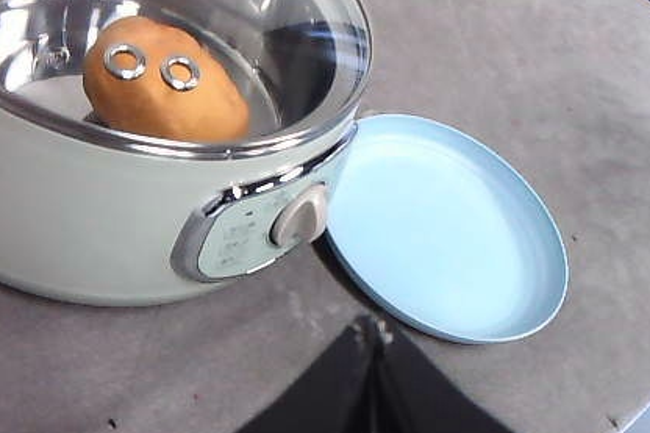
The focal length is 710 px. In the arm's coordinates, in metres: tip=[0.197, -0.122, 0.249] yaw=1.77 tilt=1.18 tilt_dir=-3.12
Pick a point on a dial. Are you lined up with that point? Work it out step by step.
Dial: at (300, 219)
Where the gripper would land if lowered straight down: below the image
Offset right in the image ≈ 0.023 m
Offset up in the image ≈ 0.170 m
Image right, in the arm's axes = (cos(yaw), sin(yaw)) = (cos(1.77), sin(1.77)) = (-0.198, 0.980)
Image up, in the arm's axes = (-sin(yaw), cos(yaw)) = (-0.980, -0.198)
Move = offset right × image right + offset up × image up = 0.023 × (-0.198, 0.980) + 0.170 × (-0.980, -0.198) = (-0.171, -0.011) m
Target = tip + move = (0.197, -0.122) + (-0.171, -0.011) = (0.026, -0.133) m
Distance to move = √((-0.171)² + (-0.011)²) = 0.171 m
Lined up (within 0.02 m)? 0.171 ≥ 0.02, so no
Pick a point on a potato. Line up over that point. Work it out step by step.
Potato: at (161, 82)
Where the gripper would land if lowered straight down: below the image
Offset right in the image ≈ -0.059 m
Offset up in the image ≈ 0.216 m
Image right, in the arm's axes = (cos(yaw), sin(yaw)) = (cos(1.77), sin(1.77)) = (-0.198, 0.980)
Image up, in the arm's axes = (-sin(yaw), cos(yaw)) = (-0.980, -0.198)
Move = offset right × image right + offset up × image up = -0.059 × (-0.198, 0.980) + 0.216 × (-0.980, -0.198) = (-0.200, -0.101) m
Target = tip + move = (0.197, -0.122) + (-0.200, -0.101) = (-0.003, -0.223) m
Distance to move = √((-0.200)² + (-0.101)²) = 0.224 m
Lined up before the move (within 0.02 m)? 0.224 ≥ 0.02, so no
